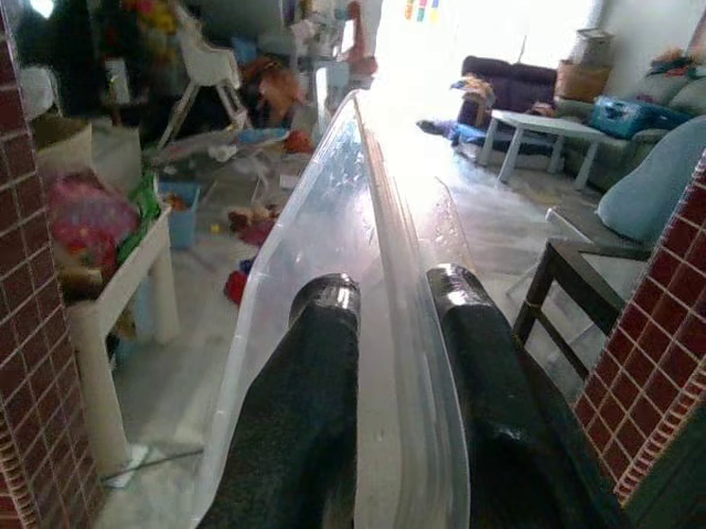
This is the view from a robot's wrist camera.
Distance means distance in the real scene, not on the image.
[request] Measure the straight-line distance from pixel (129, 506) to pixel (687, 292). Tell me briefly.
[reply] Approximately 96 centimetres.
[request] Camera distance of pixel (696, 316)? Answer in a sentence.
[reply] It's roughly 53 centimetres from the lens.
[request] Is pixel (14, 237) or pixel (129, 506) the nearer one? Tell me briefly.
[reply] Should be pixel (14, 237).
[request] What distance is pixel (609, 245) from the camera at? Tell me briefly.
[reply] 116 centimetres, roughly.
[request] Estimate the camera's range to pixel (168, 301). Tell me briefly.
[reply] Looks like 110 centimetres.
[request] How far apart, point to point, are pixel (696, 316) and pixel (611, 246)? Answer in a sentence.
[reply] I get 65 centimetres.
